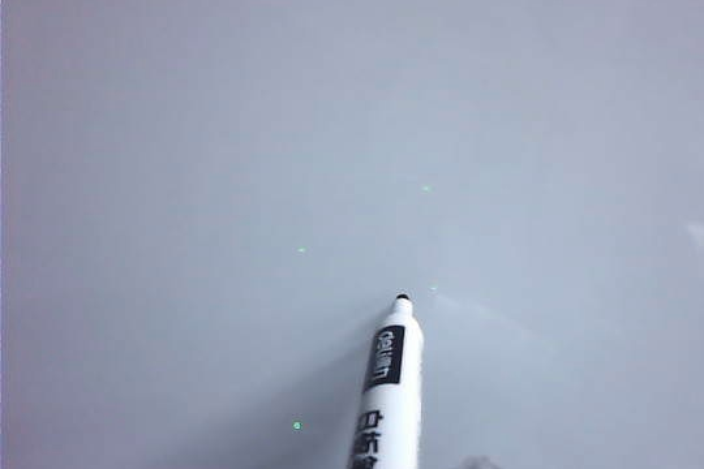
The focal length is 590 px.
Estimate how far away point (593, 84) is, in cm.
17.9
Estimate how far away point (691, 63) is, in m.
0.17
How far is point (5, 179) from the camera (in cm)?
20.5
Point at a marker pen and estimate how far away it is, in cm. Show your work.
Location: (386, 433)
Edges: (353, 434), (417, 447)
Size in pixels = √((417 − 353)² + (447 − 434)²) = 65 px
Real size ≈ 1.3 cm
Distance = focal length × real size ÷ size in pixels = 590 × 1.3 ÷ 65 = 11.8 cm
